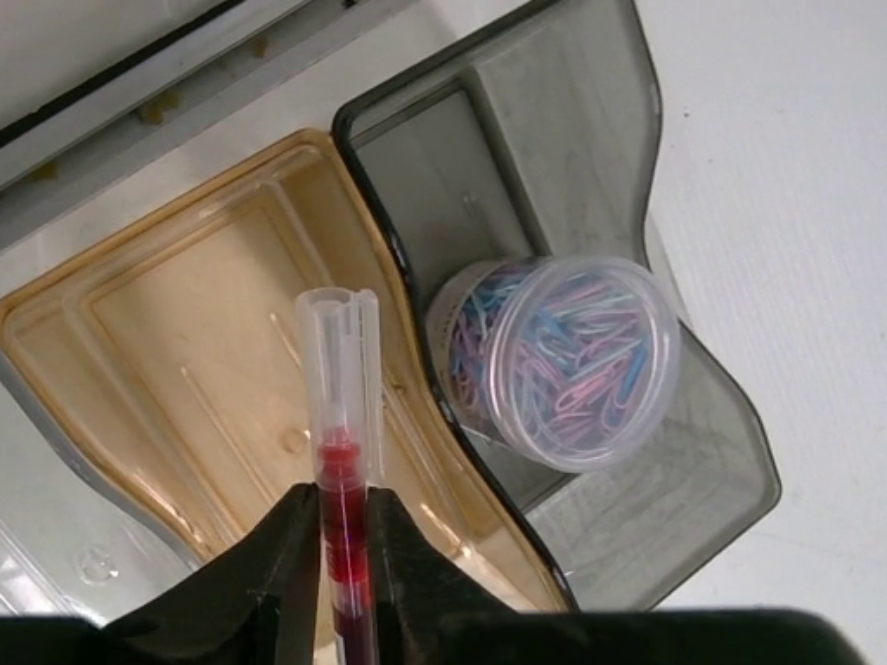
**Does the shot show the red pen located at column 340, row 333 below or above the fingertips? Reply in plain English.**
The red pen located at column 340, row 333 appears above the fingertips in the shot.

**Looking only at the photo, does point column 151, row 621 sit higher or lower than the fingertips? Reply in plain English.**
In the photo, point column 151, row 621 appears lower than the fingertips.

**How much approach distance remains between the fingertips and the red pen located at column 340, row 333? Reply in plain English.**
Counting only the direction the gripper points, the red pen located at column 340, row 333 is ahead of the jaw tips by 1.2 cm.

